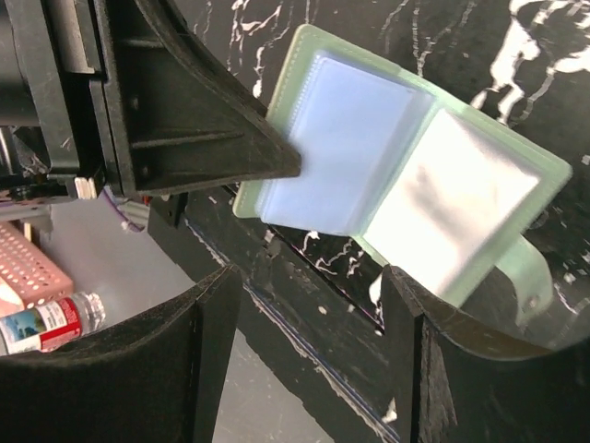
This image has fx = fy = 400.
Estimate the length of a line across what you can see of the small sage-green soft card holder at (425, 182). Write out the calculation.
True size: about 13.8 cm
Edge pixels: (267, 117), (528, 224)
Size in the image = sqrt((528 - 267)^2 + (224 - 117)^2) = 282 px
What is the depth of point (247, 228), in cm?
35.0
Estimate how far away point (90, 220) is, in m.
0.57
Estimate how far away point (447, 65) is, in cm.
21.3
